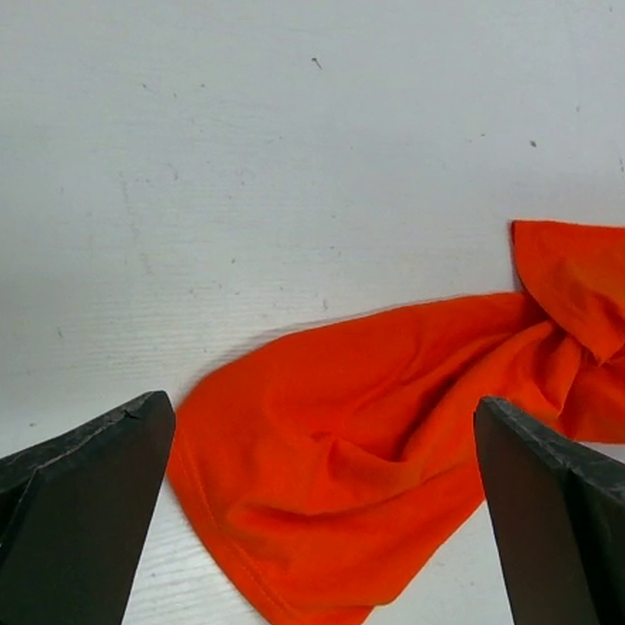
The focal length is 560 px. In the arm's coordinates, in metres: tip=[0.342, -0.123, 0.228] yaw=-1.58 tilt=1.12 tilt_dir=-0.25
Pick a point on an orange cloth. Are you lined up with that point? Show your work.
Orange cloth: at (325, 464)
Spot straight below the gripper: (184, 426)
Gap right in the image ≈ 0.083 m
Gap up in the image ≈ -0.021 m
Image right, in the arm's axes = (cos(yaw), sin(yaw)) = (cos(-1.58), sin(-1.58)) = (-0.009, -1.000)
Image up, in the arm's axes = (-sin(yaw), cos(yaw)) = (1.000, -0.009)
Move = gap right * image right + gap up * image up = 0.083 * (-0.009, -1.000) + (-0.021) * (1.000, -0.009) = (-0.022, -0.083) m
New position = tip + move = (0.342, -0.123) + (-0.022, -0.083) = (0.320, -0.206) m
Length of the move = sqrt((-0.022)^2 + (-0.083)^2) = 0.086 m
Lined up (within 0.02 m)? 0.086 >= 0.02, so no
